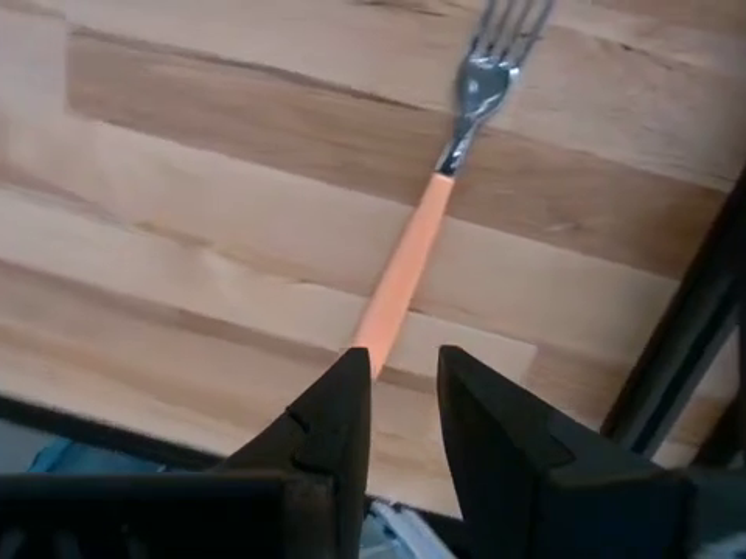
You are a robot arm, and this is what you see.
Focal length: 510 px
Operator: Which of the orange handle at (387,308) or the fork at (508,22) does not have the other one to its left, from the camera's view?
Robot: the orange handle
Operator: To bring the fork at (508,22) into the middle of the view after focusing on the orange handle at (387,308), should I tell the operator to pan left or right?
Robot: right
